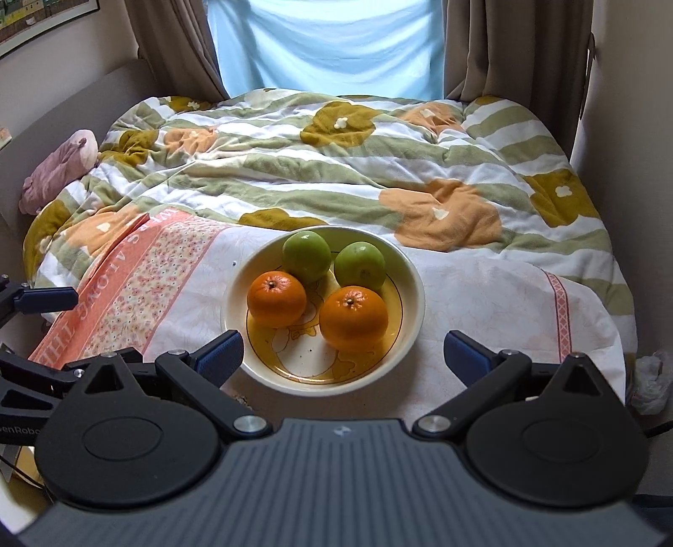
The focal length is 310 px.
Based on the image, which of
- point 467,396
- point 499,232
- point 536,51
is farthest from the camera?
point 536,51

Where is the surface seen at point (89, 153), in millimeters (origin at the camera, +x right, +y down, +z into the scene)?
(-944, -400, 846)

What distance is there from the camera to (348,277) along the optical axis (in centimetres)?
30.8

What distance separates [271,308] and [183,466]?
0.814 ft

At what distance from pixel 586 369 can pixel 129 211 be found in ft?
3.571

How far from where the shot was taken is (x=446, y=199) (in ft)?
2.372

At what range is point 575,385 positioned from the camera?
0.068m

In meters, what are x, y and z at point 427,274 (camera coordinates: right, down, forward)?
(0.100, 0.017, 0.352)

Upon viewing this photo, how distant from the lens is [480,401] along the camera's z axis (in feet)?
0.210

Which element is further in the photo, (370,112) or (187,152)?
(187,152)

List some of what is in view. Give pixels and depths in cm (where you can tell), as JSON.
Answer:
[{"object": "cream bowl", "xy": [414, 333], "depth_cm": 26.4}, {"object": "pink floral towel", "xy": [122, 295], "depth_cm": 36.7}, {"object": "flowered green-striped quilt", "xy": [337, 160], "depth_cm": 85.3}, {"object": "pink plush toy", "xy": [59, 168]}]

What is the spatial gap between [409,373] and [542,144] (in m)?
0.889

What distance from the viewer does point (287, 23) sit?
1187mm

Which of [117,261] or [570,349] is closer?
[570,349]

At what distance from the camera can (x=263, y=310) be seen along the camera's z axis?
0.288 metres

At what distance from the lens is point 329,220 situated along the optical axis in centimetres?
69.8

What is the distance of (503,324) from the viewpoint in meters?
0.296

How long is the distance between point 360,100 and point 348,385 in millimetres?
1162
